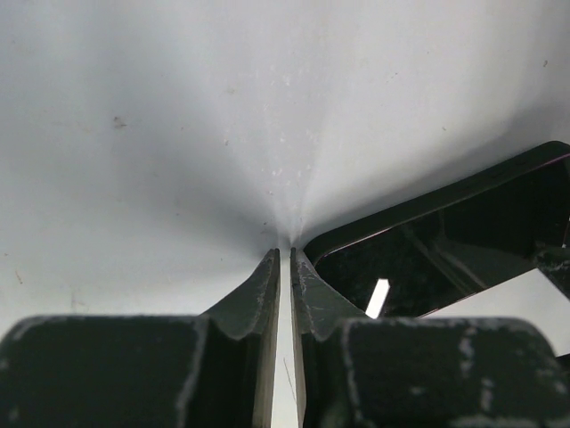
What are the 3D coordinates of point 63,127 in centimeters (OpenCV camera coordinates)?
(-6.4, -2.4, 9.9)

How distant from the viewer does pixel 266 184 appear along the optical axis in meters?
0.131

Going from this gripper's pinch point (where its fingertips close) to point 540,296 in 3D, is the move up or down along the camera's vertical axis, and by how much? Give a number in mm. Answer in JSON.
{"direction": "down", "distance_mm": 45}

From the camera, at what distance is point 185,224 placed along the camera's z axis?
12.6 cm

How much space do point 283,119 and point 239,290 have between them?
61 millimetres

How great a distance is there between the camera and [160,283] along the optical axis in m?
0.133

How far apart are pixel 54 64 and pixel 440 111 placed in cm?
13.7

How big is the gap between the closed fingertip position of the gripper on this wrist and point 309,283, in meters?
0.049

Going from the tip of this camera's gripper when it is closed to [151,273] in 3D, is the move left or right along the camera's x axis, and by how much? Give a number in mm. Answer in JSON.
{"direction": "left", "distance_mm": 49}

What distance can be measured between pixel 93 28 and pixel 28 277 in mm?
83

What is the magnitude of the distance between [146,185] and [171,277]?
39mm

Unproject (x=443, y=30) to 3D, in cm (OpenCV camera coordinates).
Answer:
(6.0, -6.8, 12.8)

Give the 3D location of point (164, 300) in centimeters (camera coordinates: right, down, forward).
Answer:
(-4.8, 3.5, 13.7)

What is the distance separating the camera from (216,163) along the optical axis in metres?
0.120

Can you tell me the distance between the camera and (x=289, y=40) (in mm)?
111

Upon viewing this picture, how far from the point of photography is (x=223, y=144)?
118 millimetres

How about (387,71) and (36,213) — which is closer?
(36,213)

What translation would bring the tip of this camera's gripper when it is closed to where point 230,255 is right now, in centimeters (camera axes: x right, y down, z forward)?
(-2.0, 0.0, -1.1)

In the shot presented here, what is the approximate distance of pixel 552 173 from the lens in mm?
168

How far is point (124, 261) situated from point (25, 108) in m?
0.057

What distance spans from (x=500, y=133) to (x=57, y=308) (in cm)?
20.2

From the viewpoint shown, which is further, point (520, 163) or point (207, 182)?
point (520, 163)

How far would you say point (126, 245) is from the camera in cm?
12.2

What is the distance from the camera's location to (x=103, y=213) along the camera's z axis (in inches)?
4.49

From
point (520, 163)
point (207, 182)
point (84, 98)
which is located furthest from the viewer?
point (520, 163)

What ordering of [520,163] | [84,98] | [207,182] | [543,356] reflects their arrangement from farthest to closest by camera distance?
[520,163] → [207,182] → [84,98] → [543,356]

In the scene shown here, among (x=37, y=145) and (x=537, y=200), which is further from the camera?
(x=537, y=200)
